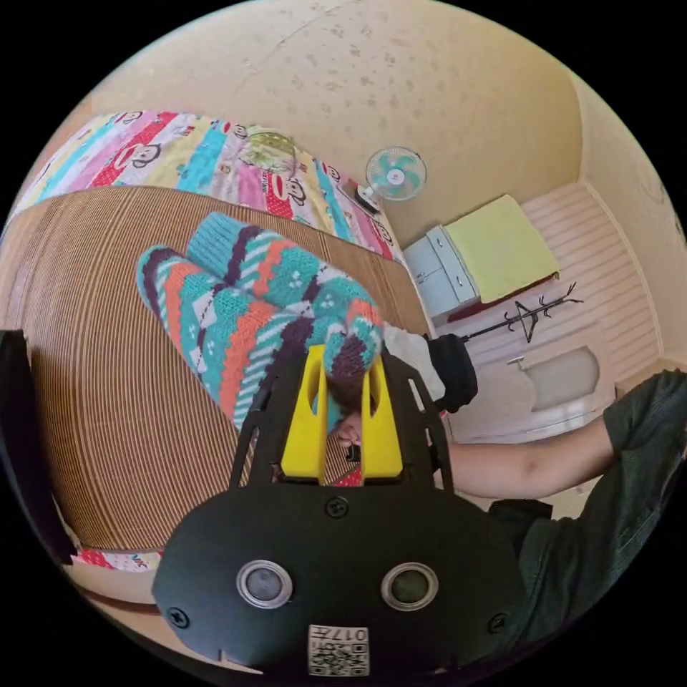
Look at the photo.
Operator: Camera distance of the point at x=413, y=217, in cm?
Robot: 160.8
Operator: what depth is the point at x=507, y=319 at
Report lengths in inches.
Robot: 65.4
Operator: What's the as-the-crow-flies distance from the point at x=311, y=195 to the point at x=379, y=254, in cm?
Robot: 43.4
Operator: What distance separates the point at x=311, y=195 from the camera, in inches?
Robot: 28.9
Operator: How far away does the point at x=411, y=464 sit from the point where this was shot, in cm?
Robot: 6.4
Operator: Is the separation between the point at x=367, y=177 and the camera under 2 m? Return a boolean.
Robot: true
